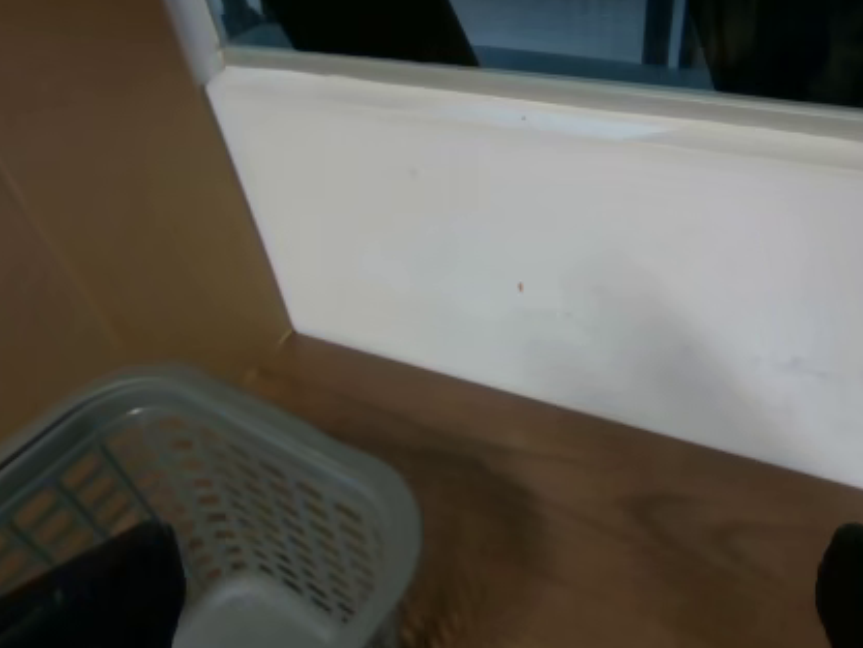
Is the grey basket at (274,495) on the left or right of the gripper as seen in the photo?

left

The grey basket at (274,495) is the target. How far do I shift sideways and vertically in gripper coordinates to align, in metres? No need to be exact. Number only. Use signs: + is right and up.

(-0.16, -0.26)

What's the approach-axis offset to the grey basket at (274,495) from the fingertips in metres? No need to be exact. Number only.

0.32

